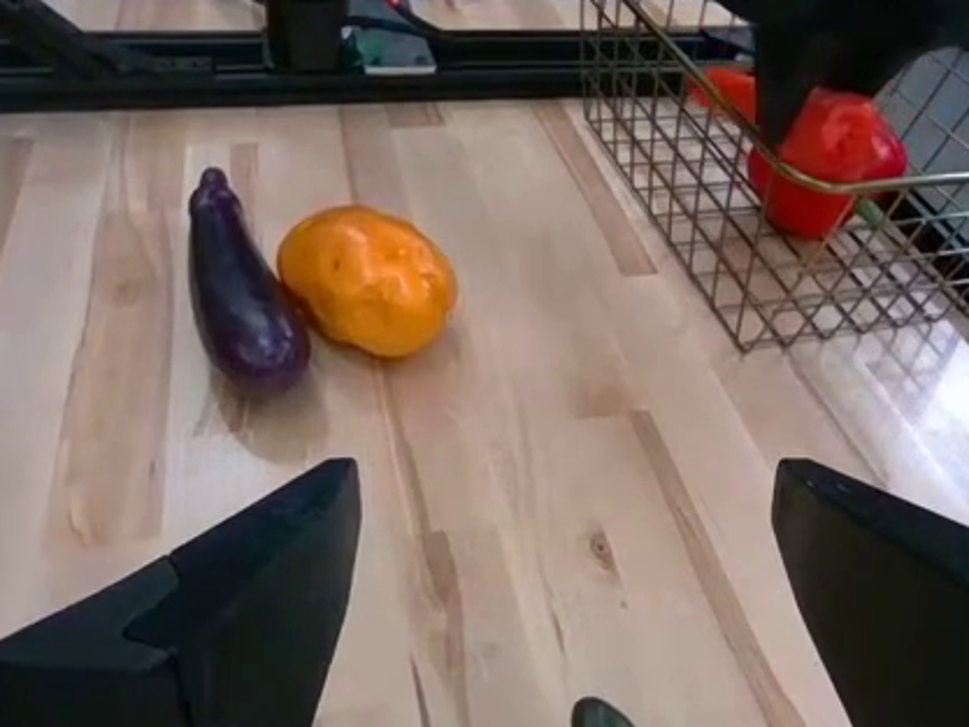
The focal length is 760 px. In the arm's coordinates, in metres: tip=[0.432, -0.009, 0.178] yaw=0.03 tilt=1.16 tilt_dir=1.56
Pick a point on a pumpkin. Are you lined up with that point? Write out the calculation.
Pumpkin: pixel (365, 270)
Going straight down, the gripper lands: below the picture
Offset right in the picture ≈ -0.067 m
Offset up in the picture ≈ 0.206 m
Picture right, in the arm's axes = (cos(yaw), sin(yaw)) = (cos(0.03), sin(0.03)) = (1.000, 0.030)
Picture up, in the arm's axes = (-sin(yaw), cos(yaw)) = (-0.030, 1.000)
Move = offset right · picture right + offset up · picture up = -0.067 · (1.000, 0.030) + 0.206 · (-0.030, 1.000) = (-0.073, 0.204) m
Target = tip + move = (0.432, -0.009) + (-0.073, 0.204) = (0.359, 0.195) m
Distance to move = √((-0.073)² + 0.204²) = 0.217 m
Lined up (within 0.02 m)? 0.217 ≥ 0.02, so no
